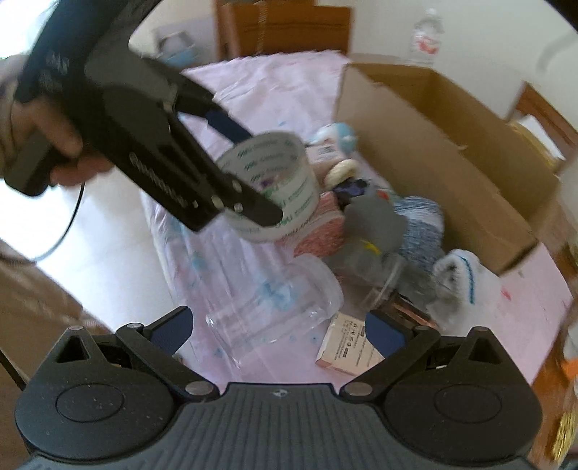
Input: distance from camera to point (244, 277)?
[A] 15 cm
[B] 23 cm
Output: [B] 23 cm
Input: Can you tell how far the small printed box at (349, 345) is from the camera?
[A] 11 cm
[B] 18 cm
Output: [B] 18 cm
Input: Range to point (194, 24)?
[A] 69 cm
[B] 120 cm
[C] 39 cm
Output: [B] 120 cm
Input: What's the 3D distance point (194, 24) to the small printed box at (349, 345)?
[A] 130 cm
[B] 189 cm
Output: [B] 189 cm
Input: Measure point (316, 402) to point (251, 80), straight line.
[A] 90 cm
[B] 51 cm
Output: [B] 51 cm
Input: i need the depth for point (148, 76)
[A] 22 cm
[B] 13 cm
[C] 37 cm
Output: [B] 13 cm
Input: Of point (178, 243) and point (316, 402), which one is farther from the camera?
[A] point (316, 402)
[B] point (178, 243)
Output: [B] point (178, 243)
